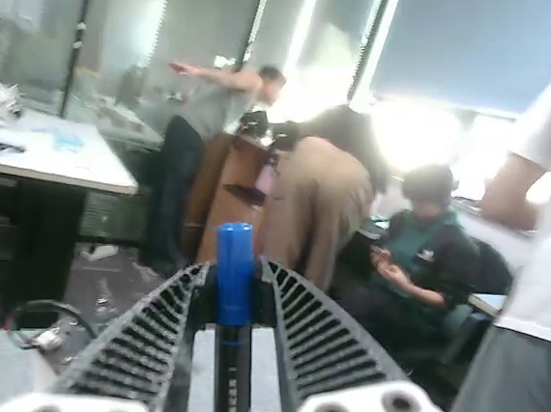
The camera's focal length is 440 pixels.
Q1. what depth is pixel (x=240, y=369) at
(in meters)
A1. I'd say 0.134 m.

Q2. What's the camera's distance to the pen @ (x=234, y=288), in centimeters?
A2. Roughly 12.8 cm.

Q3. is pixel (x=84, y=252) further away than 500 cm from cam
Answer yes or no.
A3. No

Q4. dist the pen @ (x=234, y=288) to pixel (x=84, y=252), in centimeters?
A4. Estimated: 233.2 cm.

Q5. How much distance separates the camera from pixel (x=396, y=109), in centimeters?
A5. About 273.9 cm from the camera.

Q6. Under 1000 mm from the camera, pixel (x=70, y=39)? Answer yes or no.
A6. No

